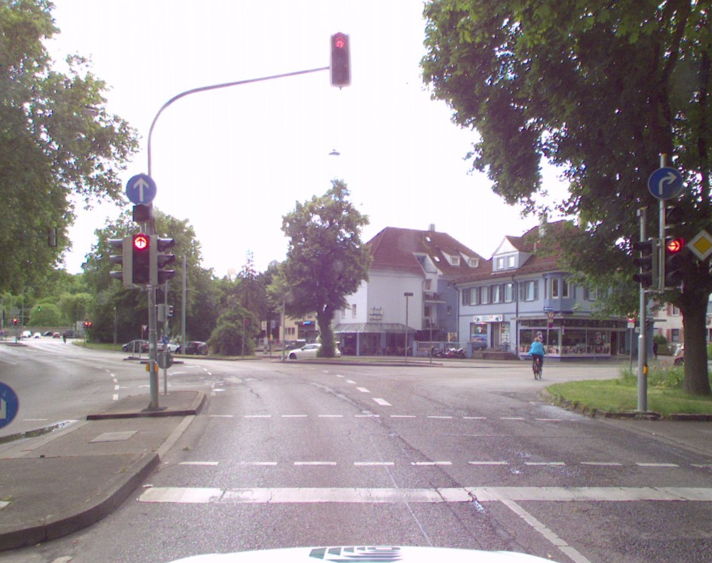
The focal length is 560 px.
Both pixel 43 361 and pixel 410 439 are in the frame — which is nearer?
pixel 410 439

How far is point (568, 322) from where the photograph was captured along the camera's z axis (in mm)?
43940

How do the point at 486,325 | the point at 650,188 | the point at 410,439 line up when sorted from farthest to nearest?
the point at 486,325 → the point at 650,188 → the point at 410,439

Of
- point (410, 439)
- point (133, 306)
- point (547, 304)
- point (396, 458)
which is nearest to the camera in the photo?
point (396, 458)

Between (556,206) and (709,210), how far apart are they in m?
4.19

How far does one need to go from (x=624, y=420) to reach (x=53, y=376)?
2131cm

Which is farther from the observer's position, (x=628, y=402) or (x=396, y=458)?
(x=628, y=402)

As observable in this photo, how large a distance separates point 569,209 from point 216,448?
13.8 meters

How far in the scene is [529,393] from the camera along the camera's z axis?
1640 cm

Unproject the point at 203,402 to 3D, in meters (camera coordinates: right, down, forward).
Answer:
(-3.34, 2.61, 11.92)

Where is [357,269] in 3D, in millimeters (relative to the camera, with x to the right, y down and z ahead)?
(50, -670, 35124)

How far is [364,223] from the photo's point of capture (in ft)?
118

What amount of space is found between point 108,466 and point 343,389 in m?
10.7

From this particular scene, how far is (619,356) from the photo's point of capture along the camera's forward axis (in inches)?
1609

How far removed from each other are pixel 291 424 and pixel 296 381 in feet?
30.7

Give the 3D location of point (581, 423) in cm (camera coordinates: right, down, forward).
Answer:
(412, 258, 1013)

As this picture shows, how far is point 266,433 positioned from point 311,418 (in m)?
1.74

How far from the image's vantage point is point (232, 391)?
615 inches

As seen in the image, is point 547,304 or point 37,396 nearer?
point 37,396

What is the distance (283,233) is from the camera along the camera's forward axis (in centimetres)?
3994

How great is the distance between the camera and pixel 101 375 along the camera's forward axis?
2291 centimetres

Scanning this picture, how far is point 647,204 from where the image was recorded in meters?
14.1

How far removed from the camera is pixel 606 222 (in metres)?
15.1
